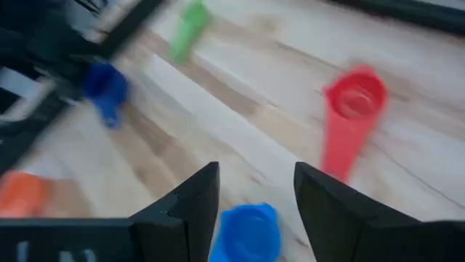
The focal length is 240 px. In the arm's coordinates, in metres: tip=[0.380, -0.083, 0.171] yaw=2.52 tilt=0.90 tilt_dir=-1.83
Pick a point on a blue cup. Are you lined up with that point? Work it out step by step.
Blue cup: at (247, 233)
Where the gripper would land if lowered vertically: (312, 219)
Offset right in the image ≈ -0.073 m
Offset up in the image ≈ -0.013 m
Image right, in the arm's axes = (cos(yaw), sin(yaw)) = (cos(2.52), sin(2.52)) = (-0.813, 0.582)
Image up, in the arm's axes = (-sin(yaw), cos(yaw)) = (-0.582, -0.813)
Move = offset right × image right + offset up × image up = -0.073 × (-0.813, 0.582) + (-0.013) × (-0.582, -0.813) = (0.067, -0.032) m
Target = tip + move = (0.380, -0.083) + (0.067, -0.032) = (0.447, -0.115) m
Distance to move = √(0.067² + (-0.032)²) = 0.074 m
Lined up (within 0.02 m)? 0.074 ≥ 0.02, so no
